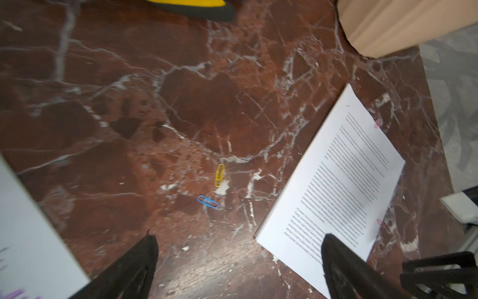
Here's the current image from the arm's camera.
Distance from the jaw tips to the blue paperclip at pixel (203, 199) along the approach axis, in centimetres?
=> 9.8
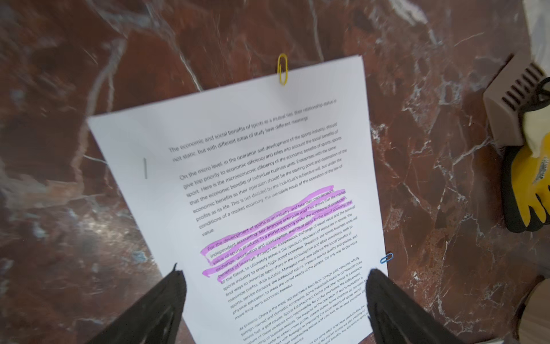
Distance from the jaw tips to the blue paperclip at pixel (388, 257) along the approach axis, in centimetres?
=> 10.3
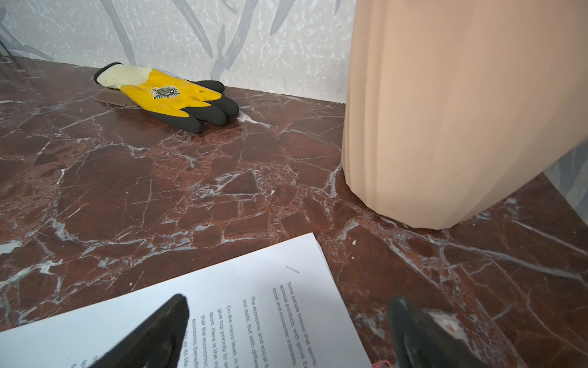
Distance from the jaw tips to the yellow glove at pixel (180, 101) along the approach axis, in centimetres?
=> 29.5
